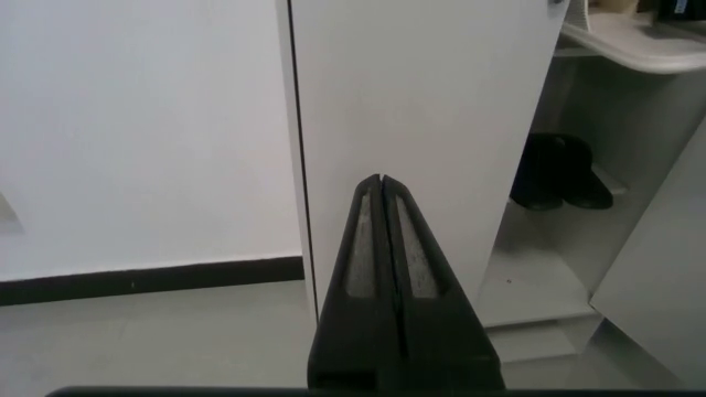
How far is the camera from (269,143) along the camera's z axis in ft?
1.976

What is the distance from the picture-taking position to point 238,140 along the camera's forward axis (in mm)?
593

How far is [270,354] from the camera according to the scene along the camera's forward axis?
0.661 m

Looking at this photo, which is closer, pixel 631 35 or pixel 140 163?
pixel 631 35

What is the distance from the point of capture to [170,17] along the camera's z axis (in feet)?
1.581

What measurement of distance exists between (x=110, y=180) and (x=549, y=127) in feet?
2.547

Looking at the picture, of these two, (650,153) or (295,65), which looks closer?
(295,65)

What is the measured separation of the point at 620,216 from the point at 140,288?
869 millimetres

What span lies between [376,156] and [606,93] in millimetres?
432

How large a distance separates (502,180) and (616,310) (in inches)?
13.76

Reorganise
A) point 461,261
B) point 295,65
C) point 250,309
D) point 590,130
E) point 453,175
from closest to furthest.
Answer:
point 295,65 < point 453,175 < point 461,261 < point 590,130 < point 250,309

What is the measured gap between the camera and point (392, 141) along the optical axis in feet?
1.098

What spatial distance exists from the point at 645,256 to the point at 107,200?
2.773 ft

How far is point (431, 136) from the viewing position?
0.339 m

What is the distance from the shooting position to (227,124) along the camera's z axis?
0.575 meters

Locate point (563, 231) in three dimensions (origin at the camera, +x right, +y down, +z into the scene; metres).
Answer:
(0.388, 0.050, 0.667)

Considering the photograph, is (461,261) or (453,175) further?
(461,261)

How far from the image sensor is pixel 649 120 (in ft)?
1.565

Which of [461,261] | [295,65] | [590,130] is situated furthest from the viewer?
[590,130]

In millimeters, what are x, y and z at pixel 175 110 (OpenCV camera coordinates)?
(-274, -143, 553)

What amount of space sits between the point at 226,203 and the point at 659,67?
61.4 cm

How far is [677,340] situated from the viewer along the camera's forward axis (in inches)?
19.05

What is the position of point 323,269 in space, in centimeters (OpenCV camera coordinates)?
(-3.4, 7.6, 41.6)
